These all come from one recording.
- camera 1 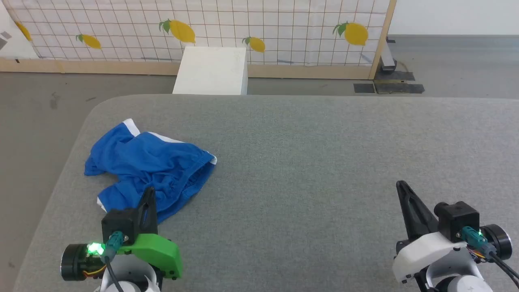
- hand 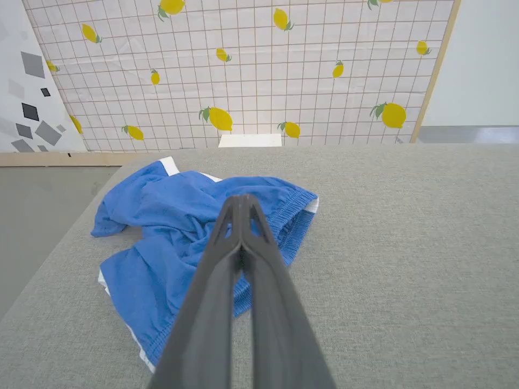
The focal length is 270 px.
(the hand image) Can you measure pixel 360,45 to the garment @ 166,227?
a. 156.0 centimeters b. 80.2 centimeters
b. 80.2 centimeters
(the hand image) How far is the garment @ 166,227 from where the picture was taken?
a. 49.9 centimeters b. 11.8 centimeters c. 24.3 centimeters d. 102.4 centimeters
c. 24.3 centimeters
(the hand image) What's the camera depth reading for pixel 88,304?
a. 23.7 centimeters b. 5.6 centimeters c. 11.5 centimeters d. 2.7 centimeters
a. 23.7 centimeters
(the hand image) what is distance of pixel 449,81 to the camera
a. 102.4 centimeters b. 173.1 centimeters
a. 102.4 centimeters
